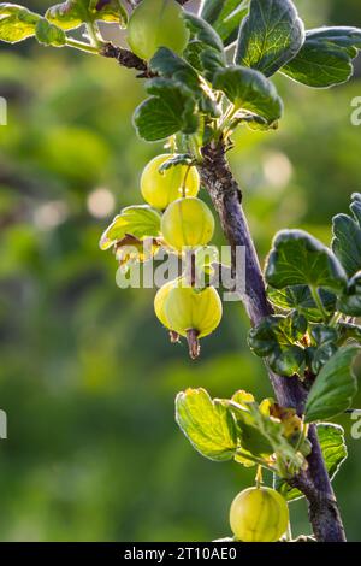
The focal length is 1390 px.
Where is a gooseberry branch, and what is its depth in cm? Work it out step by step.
Pixel: (256, 312)
Edge pixels: (181, 1), (339, 540)
Size in pixels = √((339 - 181)² + (540 - 1)²) = 562 px
Actual size ≈ 14.6 cm
Distance from the camera = focal length · actual size / size in pixels = 1390 · 14.6 / 562 = 36.1 cm
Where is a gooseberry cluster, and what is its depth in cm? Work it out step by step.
Pixel: (182, 239)
Edge pixels: (170, 154), (196, 354)
Size in pixels = √((196 - 170)² + (354 - 154)²) = 202 px
Actual size ≈ 5.3 cm
Distance from the camera = focal length · actual size / size in pixels = 1390 · 5.3 / 202 = 36.5 cm
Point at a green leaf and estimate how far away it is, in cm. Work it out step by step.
Pixel: (303, 263)
Edge pixels: (271, 252), (345, 277)
Size in pixels = √((345 - 271)² + (277 - 252)²) = 78 px
Actual size ≈ 2.0 cm
Distance from the camera = focal length · actual size / size in pixels = 1390 · 2.0 / 78 = 35.6 cm
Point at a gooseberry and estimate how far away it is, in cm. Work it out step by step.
Pixel: (167, 182)
Edge pixels: (141, 186), (199, 177)
Size in pixels = √((199 - 141)² + (186 - 177)²) = 59 px
Actual size ≈ 1.6 cm
Distance from the camera = focal length · actual size / size in pixels = 1390 · 1.6 / 59 = 37.7 cm
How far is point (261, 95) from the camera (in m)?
0.34
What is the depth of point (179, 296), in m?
0.36
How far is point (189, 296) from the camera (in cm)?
36.3
